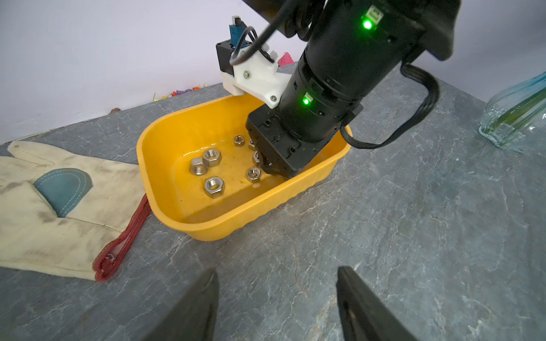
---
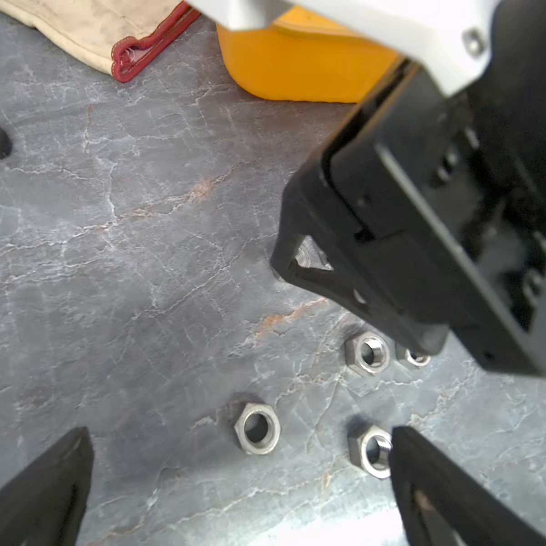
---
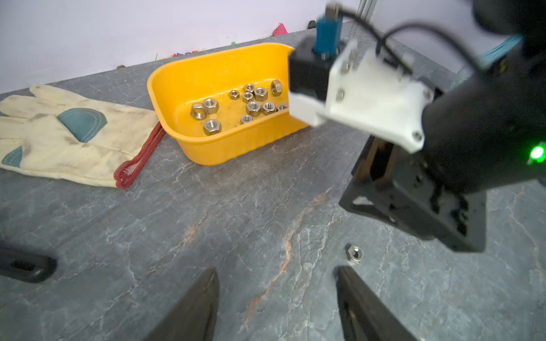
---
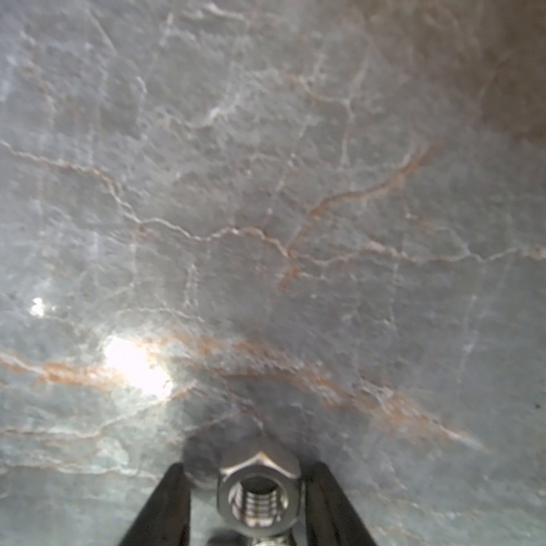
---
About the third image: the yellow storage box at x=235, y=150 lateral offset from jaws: left: 5.3 cm
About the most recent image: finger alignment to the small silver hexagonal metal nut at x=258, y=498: right: 0.3 cm, then down: 0.2 cm
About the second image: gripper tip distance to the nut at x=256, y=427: 8.8 cm
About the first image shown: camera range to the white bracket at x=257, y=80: 17.7 cm
